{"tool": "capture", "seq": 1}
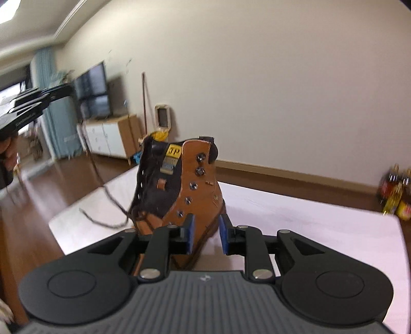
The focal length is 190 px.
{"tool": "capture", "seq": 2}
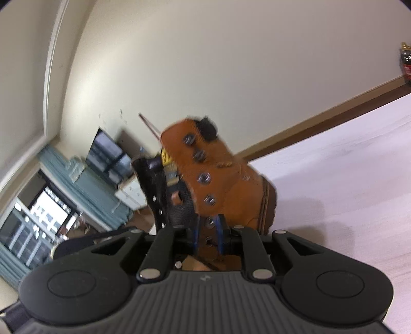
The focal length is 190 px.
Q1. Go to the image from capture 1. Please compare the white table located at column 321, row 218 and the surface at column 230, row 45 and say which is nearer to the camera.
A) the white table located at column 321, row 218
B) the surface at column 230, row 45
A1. A

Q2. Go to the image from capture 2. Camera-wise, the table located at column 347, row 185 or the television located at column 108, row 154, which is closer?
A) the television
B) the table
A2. B

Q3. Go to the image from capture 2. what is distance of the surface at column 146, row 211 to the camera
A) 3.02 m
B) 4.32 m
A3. A

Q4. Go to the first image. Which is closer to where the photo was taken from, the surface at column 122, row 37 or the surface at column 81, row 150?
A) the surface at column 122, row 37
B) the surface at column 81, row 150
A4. A

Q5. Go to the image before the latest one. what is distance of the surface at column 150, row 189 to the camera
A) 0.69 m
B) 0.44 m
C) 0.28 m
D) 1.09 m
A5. C

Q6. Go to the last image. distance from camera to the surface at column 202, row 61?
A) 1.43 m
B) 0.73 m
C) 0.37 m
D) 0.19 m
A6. A

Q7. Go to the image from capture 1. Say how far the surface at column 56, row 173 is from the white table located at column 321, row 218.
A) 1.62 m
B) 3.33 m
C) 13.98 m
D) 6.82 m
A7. B

